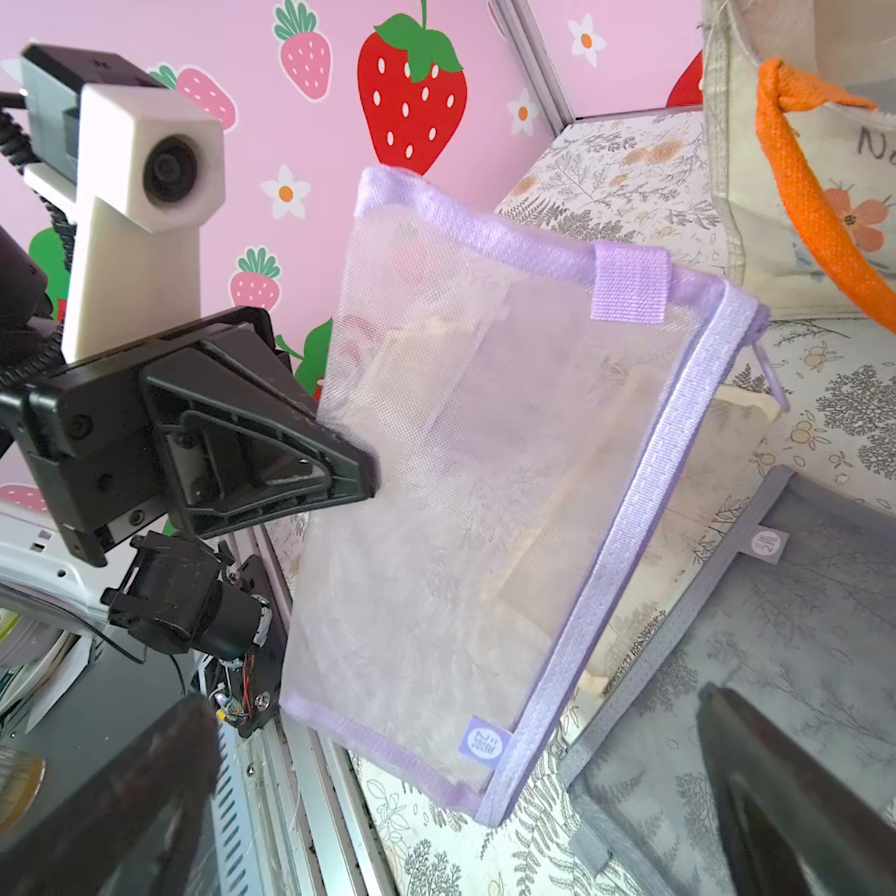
Which way should the grey pouch slide to get closer to the centre of the photo, left or right? -> left
In a list sorted by decreasing x-coordinate, would an object exactly at the image centre come after or before the grey pouch? -> after
